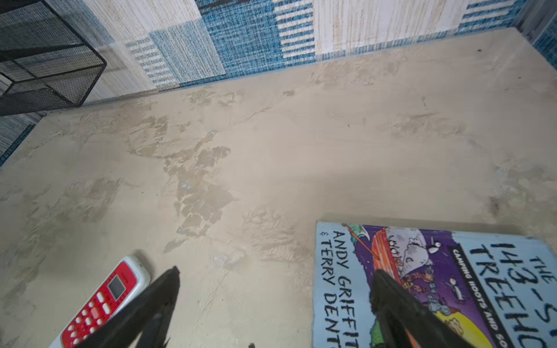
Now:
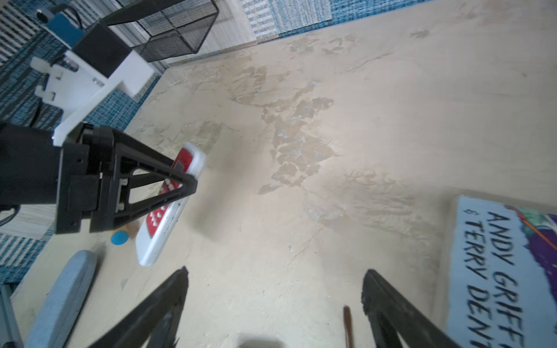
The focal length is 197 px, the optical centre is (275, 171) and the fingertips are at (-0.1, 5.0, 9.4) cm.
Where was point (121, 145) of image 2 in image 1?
out of view
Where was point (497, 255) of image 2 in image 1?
[339, 264]
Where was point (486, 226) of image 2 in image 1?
[332, 242]
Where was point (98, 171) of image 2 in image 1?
out of view
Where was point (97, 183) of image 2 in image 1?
out of view
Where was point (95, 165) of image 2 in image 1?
out of view
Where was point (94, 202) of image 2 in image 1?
out of view
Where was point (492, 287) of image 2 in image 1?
[338, 290]
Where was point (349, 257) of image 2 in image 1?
[251, 295]
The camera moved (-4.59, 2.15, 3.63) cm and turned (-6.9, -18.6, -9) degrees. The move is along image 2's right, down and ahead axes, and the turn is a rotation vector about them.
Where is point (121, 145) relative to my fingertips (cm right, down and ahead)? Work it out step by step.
In image 1: out of view, so can't triangulate
Depth ≈ 15.5 cm
Right of the camera ≈ -12.2 cm
Down from the camera ≈ -1.9 cm
From the fingertips = (right, down, depth) − fingertips = (-12.2, -1.9, 15.5) − (-0.1, 5.0, 9.4) = (-12.1, -6.9, 6.1) cm
Would the fingertips close on that exact spot? no
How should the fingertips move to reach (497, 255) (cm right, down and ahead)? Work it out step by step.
In image 1: (339, 264)
Lens distortion: small
Without the rotation = (339, 264) rotated by (6.9, 18.6, 9) degrees = (398, 264)
Shift in x = 398 − 497 = -99 px
Pixels from centre = 398 − 275 = 123 px
Depth = (focal length × move right − pixels from centre × move ahead) ÷ shift = (197 × (-4.59) − 123 × 3.63) ÷ (-99) = (-904.23 − 446.49) ÷ (-99) = -1350.72 ÷ (-99) = 13.6 cm
Right of the camera ≈ 15.4 cm
Down from the camera ≈ 5.5 cm
From the fingertips = (right, down, depth) − fingertips = (15.4, 5.5, 13.6) − (-0.1, 5.0, 9.4) = (15.5, 0.5, 4.2) cm
Would the fingertips close on that exact spot? no
